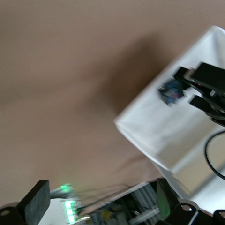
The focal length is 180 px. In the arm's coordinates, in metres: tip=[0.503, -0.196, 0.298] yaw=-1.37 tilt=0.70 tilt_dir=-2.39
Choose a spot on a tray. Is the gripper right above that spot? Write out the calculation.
Tray: at (152, 132)
Spot straight below the gripper: (51, 64)
Error right in the picture ≈ 0.185 m
Error up in the picture ≈ -0.162 m
Picture right, in the arm's axes = (cos(yaw), sin(yaw)) = (cos(-1.37), sin(-1.37)) = (0.199, -0.980)
Picture up, in the arm's axes = (-sin(yaw), cos(yaw)) = (0.980, 0.199)
Move = error right · picture right + error up · picture up = 0.185 · (0.199, -0.980) + (-0.162) · (0.980, 0.199) = (-0.122, -0.214) m
Goal = tip + move = (0.503, -0.196) + (-0.122, -0.214) = (0.381, -0.410) m
Length of the move = √((-0.122)² + (-0.214)²) = 0.246 m
Lined up (within 0.02 m)? 0.246 ≥ 0.02, so no
